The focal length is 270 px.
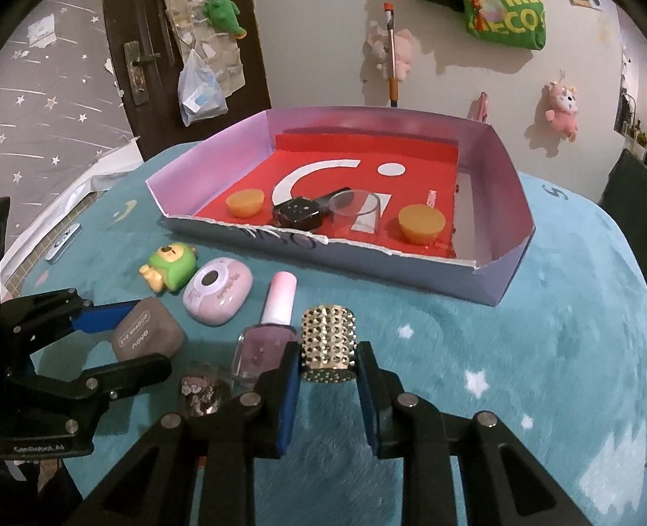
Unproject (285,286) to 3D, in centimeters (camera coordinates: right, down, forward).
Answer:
(-2.4, 1.5, 16.9)

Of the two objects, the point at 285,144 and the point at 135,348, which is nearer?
the point at 135,348

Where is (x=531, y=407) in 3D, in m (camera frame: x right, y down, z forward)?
(0.118, 0.079, 0.100)

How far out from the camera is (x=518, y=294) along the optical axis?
155mm

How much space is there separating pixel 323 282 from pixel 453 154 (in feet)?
0.757

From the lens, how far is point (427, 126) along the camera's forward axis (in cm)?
27.6

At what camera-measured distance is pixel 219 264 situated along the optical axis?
0.585ft

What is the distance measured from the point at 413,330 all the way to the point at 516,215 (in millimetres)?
101

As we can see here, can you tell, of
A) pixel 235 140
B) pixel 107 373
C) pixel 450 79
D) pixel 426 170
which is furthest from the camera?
pixel 450 79

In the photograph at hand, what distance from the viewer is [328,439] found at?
11.2 cm

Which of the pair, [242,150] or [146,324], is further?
[242,150]

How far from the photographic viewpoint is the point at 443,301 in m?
0.161

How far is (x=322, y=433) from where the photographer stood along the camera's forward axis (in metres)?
0.114

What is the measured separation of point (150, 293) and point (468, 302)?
25.5cm

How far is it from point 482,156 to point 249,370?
1.065 ft

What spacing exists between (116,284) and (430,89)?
1236 mm

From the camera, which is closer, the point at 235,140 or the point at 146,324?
the point at 146,324

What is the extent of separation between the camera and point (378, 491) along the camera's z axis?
0.089 meters

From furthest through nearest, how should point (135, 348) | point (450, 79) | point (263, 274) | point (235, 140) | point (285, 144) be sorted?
1. point (450, 79)
2. point (285, 144)
3. point (235, 140)
4. point (263, 274)
5. point (135, 348)

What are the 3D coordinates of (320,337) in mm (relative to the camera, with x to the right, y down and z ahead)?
(-1, 31, 108)

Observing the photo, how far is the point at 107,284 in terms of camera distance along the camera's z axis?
0.220m

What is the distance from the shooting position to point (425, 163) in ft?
0.956

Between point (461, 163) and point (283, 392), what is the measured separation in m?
0.325
